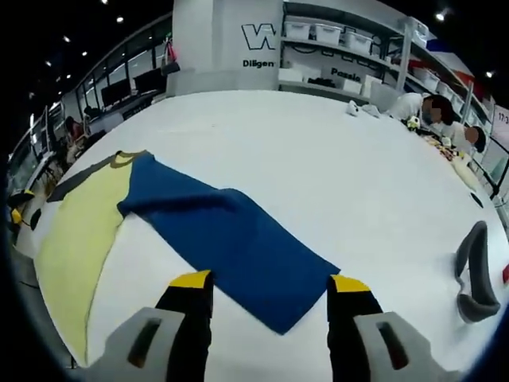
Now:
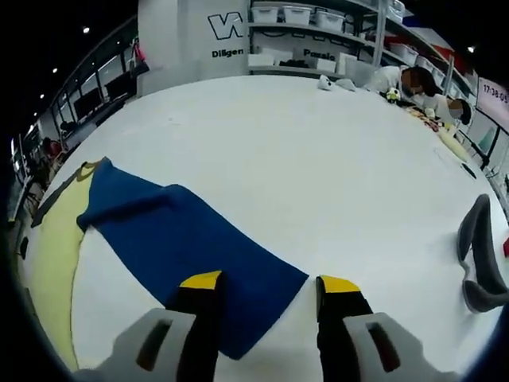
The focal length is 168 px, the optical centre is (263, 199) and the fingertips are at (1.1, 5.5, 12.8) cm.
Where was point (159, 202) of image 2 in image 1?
[213, 202]
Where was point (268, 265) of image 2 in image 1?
[310, 263]
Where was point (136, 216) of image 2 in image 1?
[188, 210]
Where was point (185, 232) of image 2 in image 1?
[240, 231]
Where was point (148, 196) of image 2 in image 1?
[200, 194]
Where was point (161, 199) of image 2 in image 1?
[215, 199]
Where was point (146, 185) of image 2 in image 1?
[197, 184]
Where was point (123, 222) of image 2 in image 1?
[172, 215]
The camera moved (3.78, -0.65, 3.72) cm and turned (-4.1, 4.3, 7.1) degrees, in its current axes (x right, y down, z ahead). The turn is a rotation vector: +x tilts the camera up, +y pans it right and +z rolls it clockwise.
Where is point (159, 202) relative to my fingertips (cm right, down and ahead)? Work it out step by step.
In image 1: (213, 202)
Lens distortion: too large to triangulate
Depth ~ 16.0 cm
Right of the camera ~ -11.5 cm
Down from the camera ~ 0.4 cm
From the fingertips = (right, down, depth) - fingertips = (-11.5, 0.4, 16.0) - (1.1, 5.5, 12.8) = (-12.6, -5.1, 3.2) cm
Between the fingers? no
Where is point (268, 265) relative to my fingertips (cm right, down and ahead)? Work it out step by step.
In image 1: (310, 263)
Lens distortion: too large to triangulate
Depth ~ 12.7 cm
Right of the camera ~ 0.4 cm
Down from the camera ~ 5.3 cm
From the fingertips = (right, down, depth) - fingertips = (0.4, 5.3, 12.7) - (1.1, 5.5, 12.8) = (-0.7, -0.2, -0.1) cm
Between the fingers? yes
